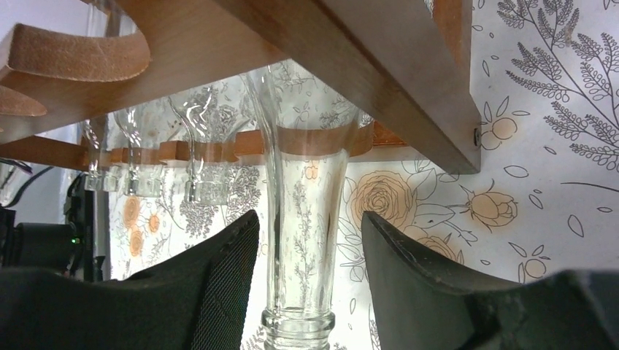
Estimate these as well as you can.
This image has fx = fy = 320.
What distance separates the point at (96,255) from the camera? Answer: about 39.1 cm
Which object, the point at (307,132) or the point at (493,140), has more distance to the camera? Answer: the point at (493,140)
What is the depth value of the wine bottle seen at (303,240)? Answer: about 12.4 cm
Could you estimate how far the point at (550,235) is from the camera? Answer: about 13.1 cm
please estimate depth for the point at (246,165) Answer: about 24.6 cm
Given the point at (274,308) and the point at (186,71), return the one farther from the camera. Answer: the point at (274,308)
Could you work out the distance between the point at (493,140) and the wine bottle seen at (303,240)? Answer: about 10.3 cm
